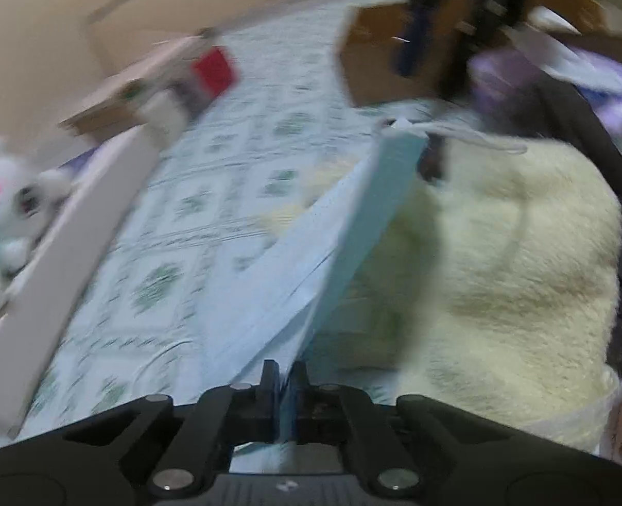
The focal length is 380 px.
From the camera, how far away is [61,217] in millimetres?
309

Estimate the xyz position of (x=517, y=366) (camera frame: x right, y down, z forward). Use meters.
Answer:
(0.081, 0.043, 0.130)

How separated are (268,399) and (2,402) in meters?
0.258

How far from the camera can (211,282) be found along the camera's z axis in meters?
0.262

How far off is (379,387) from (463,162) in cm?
11.3

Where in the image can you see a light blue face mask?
(323, 238)

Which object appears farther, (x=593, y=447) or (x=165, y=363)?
(x=165, y=363)

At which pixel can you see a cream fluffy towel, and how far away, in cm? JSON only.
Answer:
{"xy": [503, 280], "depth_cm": 14.3}

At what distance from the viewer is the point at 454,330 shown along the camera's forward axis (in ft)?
0.516

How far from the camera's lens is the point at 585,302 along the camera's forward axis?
12.0 centimetres

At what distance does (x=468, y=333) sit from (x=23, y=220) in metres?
0.350

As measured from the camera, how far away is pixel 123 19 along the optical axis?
1.320m

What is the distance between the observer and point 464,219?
160 millimetres

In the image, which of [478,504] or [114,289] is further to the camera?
[114,289]

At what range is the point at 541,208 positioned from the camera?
140mm

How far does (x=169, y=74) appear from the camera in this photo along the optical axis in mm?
480

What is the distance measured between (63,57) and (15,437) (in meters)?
1.595

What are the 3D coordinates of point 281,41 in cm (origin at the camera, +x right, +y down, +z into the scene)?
(-5.4, -44.4, 71.9)

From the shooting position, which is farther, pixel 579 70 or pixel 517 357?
pixel 579 70
